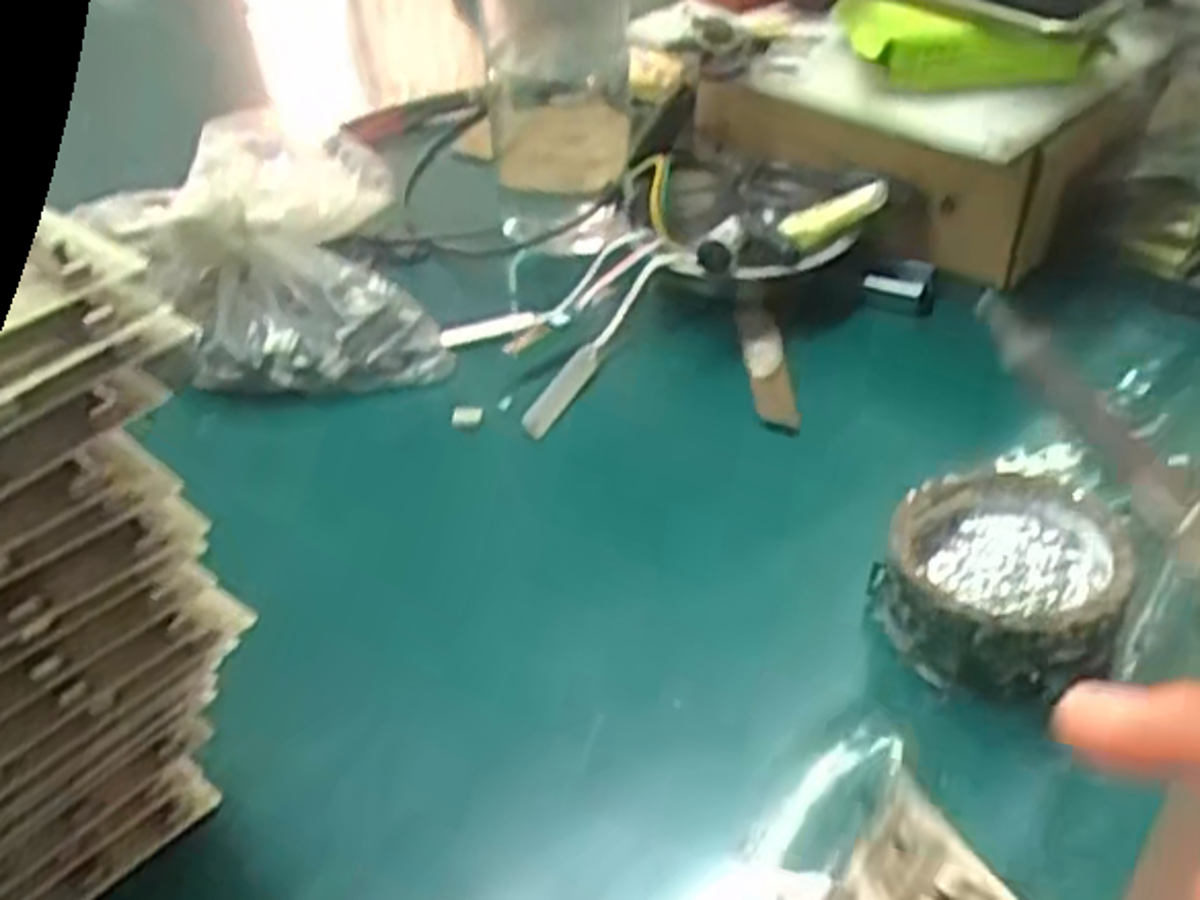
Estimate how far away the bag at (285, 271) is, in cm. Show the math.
Edges: (75, 208), (454, 365)
Real size ≈ 21.2 cm
Size in pixels = √((454 - 75)² + (365 - 208)²) = 410 px
Focal length ≈ 1200 px
Depth = focal length × real size / size in pixels = 1200 × 21.2 / 410 = 62.0 cm
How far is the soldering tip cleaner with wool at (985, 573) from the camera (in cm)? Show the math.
Edges: (868, 586), (1134, 586)
Real size ≈ 9.8 cm
Size in pixels = 1134 - 868 = 266 px
Depth = focal length × real size / size in pixels = 1200 × 9.8 / 266 = 44.2 cm
